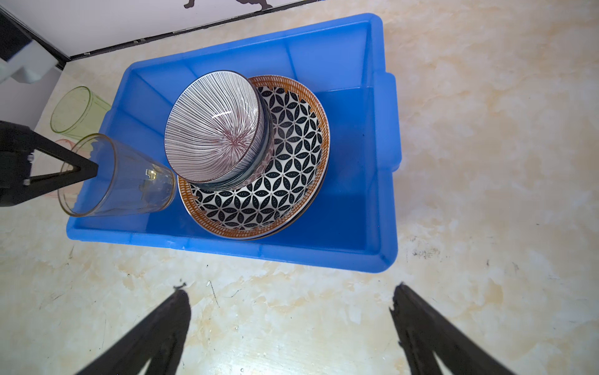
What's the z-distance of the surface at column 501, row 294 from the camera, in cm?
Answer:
The depth is 20.2 centimeters.
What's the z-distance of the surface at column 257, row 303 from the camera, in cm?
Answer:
The depth is 26.0 centimeters.
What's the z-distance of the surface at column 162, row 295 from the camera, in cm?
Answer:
The depth is 29.8 centimeters.
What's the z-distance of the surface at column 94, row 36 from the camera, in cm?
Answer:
The depth is 54.8 centimeters.
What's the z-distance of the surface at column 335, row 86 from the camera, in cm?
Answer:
The depth is 31.0 centimeters.
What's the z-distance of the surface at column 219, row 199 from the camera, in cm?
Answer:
The depth is 27.7 centimeters.
